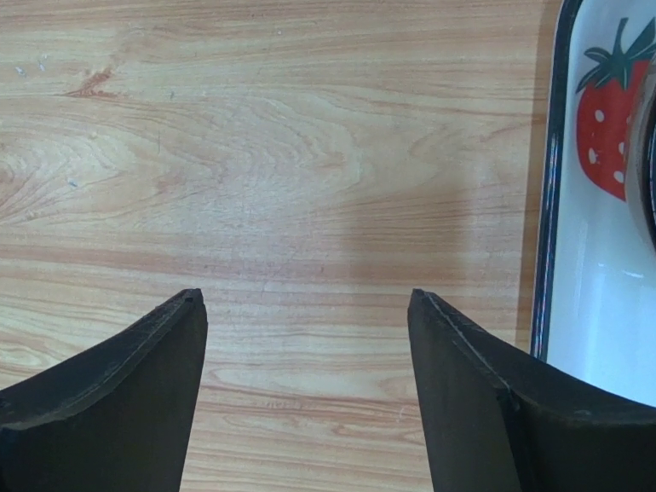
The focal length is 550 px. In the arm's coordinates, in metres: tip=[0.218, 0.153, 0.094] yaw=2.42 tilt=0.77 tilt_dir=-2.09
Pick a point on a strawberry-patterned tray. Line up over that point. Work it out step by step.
Strawberry-patterned tray: at (618, 332)
Spot straight below the gripper: (345, 259)
Offset right in the image ≈ 0.105 m
Offset up in the image ≈ -0.025 m
Image right, in the arm's axes = (cos(yaw), sin(yaw)) = (cos(2.42), sin(2.42)) = (-0.751, 0.661)
Image up, in the arm's axes = (-sin(yaw), cos(yaw)) = (-0.661, -0.751)
Move = offset right × image right + offset up × image up = 0.105 × (-0.751, 0.661) + (-0.025) × (-0.661, -0.751) = (-0.062, 0.088) m
Target = tip + move = (0.218, 0.153) + (-0.062, 0.088) = (0.156, 0.241) m
Distance to move = √((-0.062)² + 0.088²) = 0.108 m
Already lined up (within 0.02 m)? 0.108 ≥ 0.02, so no
